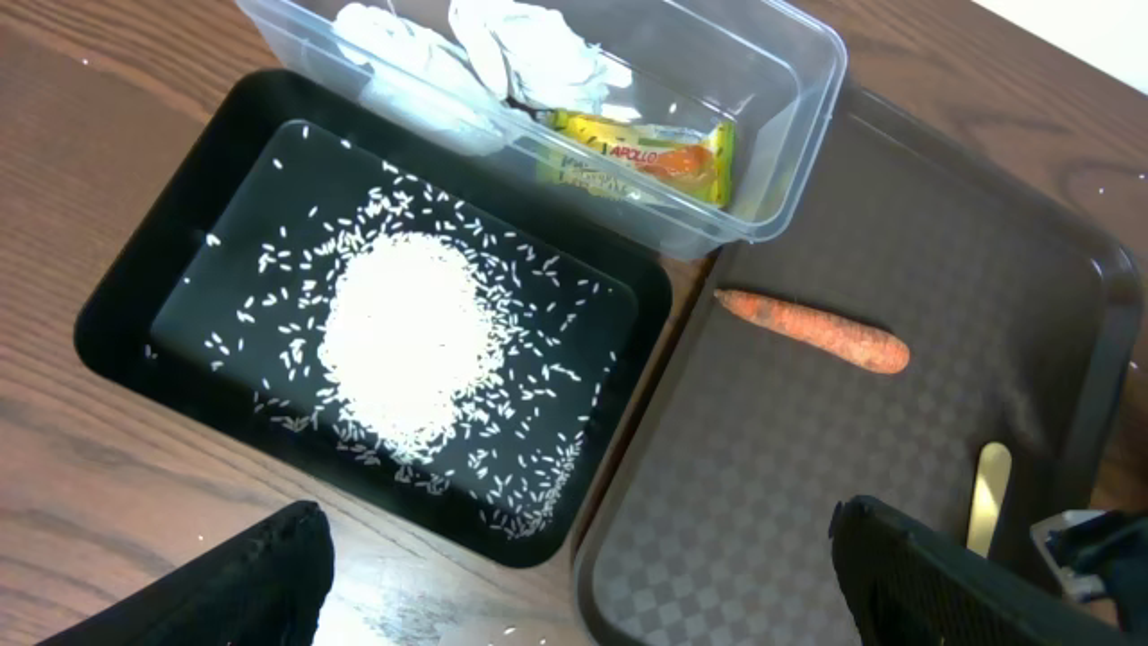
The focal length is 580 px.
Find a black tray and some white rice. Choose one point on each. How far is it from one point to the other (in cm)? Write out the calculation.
Black tray: at (124, 286), depth ≈ 30.0 cm
White rice: at (404, 332), depth ≈ 34.6 cm
Difference across the image ≈ 13.5 cm
Depth difference = 34.6 − 30.0 = 4.6 cm
Distance = √(difference across the image² + depth difference²) = √(13.5² + 4.6²) = 14.3 cm
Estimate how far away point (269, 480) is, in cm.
32.6
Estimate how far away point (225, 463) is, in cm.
32.4
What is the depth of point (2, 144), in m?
0.33
